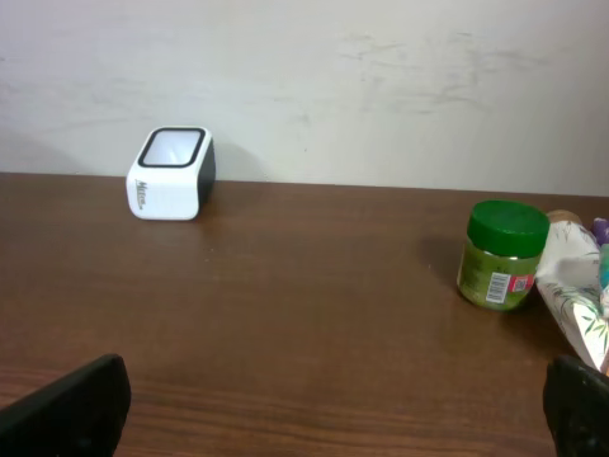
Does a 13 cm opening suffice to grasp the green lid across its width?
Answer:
Yes
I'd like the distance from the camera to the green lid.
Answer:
Roughly 33.9 cm
